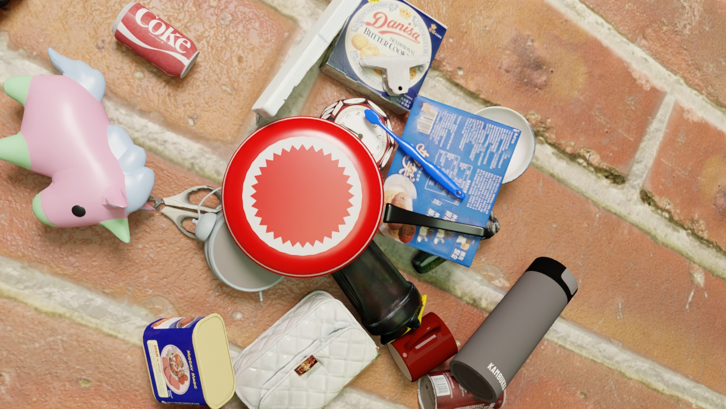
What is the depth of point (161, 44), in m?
0.638
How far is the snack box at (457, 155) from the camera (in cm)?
75.3
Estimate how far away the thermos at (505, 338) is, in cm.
80.5
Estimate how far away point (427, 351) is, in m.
0.744
